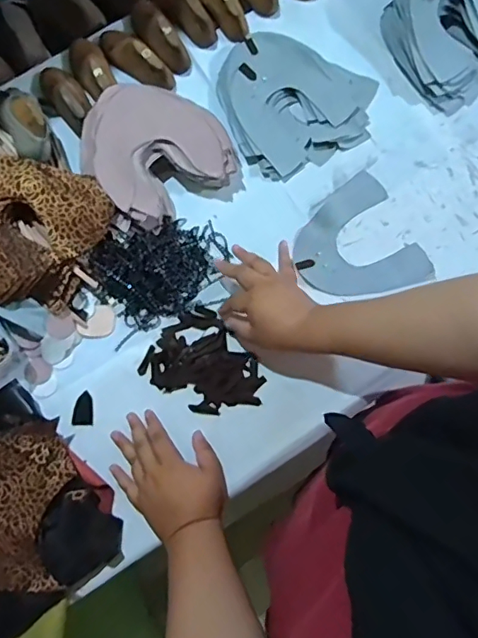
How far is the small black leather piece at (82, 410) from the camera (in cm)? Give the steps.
Edges: (85, 390), (85, 426)
True span ≈ 4.6 cm
Span in pixels = 426 - 390 = 36 px
Focal length ≈ 510 px
Distance = focal length * true span / span in pixels = 510 * 4.6 / 36 = 65.2 cm
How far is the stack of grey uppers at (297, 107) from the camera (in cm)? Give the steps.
Edges: (217, 85), (379, 85)
True span ≈ 23.2 cm
Span in pixels = 379 - 217 = 162 px
Distance = focal length * true span / span in pixels = 510 * 23.2 / 162 = 73.0 cm
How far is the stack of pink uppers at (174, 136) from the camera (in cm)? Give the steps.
Edges: (113, 85), (219, 188)
True span ≈ 20.1 cm
Span in pixels = sqrt((219 - 113)^2 + (188 - 85)^2) = 148 px
Distance = focal length * true span / span in pixels = 510 * 20.1 / 148 = 69.3 cm
